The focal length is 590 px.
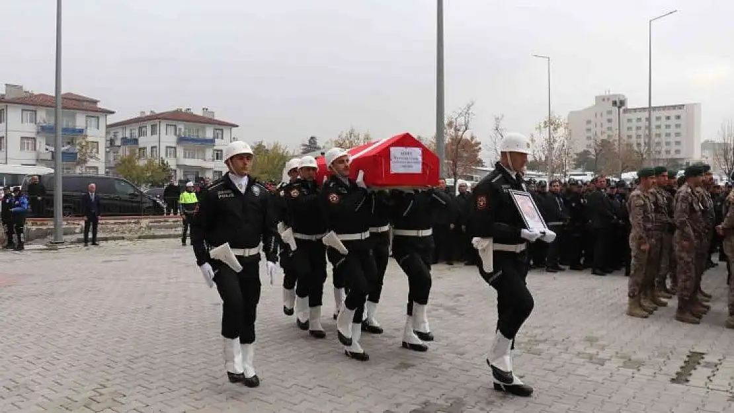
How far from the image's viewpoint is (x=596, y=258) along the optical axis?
12.1 meters

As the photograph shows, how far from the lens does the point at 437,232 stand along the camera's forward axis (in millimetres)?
13930

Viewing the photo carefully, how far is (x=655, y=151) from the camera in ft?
217

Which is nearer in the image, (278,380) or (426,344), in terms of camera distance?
(278,380)

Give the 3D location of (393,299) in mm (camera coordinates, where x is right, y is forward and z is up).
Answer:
(427, 9336, -1475)

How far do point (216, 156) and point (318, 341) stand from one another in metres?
74.8

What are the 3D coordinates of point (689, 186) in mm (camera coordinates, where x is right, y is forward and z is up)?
(4471, 8125, 275)

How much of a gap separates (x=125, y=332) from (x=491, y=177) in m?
4.87

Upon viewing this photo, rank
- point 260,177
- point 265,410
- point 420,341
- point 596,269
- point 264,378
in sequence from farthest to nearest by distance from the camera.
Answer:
point 260,177
point 596,269
point 420,341
point 264,378
point 265,410

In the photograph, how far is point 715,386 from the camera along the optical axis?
518 centimetres

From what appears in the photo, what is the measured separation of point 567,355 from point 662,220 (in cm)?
359

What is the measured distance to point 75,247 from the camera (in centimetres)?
1778

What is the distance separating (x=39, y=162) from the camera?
6294 cm

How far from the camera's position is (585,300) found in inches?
363

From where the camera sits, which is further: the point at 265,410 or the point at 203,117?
the point at 203,117

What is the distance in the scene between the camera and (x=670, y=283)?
10.2 metres

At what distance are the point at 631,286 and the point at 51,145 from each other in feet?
220

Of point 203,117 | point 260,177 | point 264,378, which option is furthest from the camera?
point 203,117

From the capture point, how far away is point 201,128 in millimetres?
75625

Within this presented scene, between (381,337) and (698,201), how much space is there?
483 cm

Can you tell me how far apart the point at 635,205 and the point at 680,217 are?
0.58 m

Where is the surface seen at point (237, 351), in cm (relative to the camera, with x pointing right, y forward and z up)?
(-118, 530, -132)
